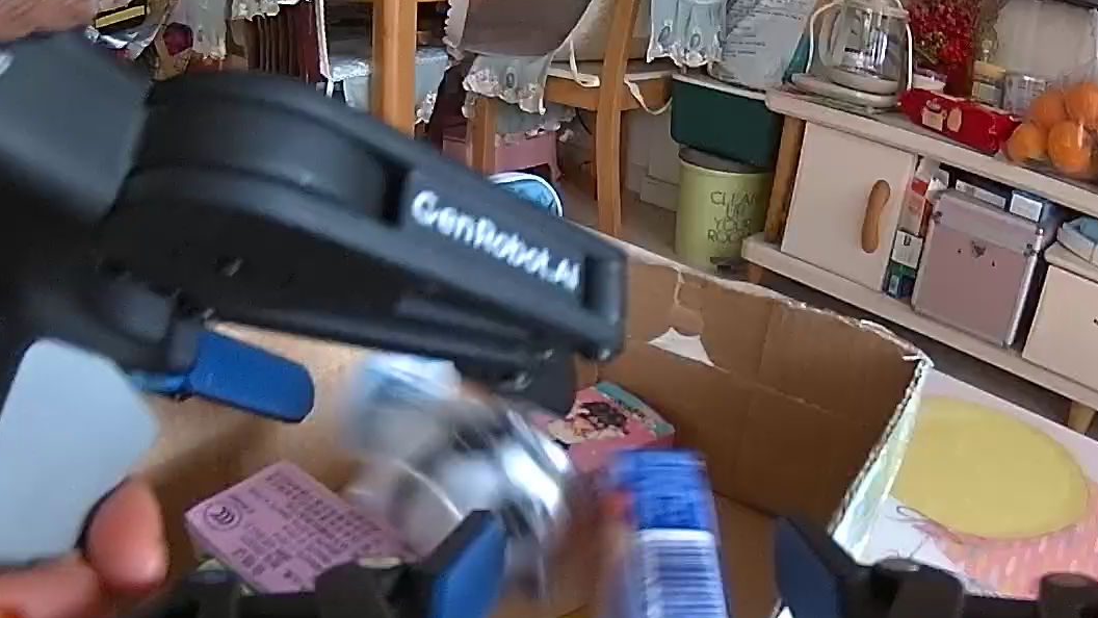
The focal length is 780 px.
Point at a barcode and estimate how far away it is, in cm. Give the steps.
Position in the image: (685, 609)
Opposite edges: (641, 590), (723, 584)
Size in pixels = sqrt((723 - 641)**2 + (590 - 584)**2) = 82 px
Real size ~ 1.7 cm
Distance from the camera = focal length * real size / size in pixels = 780 * 1.7 / 82 = 16.2 cm
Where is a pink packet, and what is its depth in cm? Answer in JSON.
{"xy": [275, 529], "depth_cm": 19.8}
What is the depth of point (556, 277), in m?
0.116
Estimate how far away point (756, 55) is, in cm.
158.7
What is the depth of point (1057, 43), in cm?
125.2
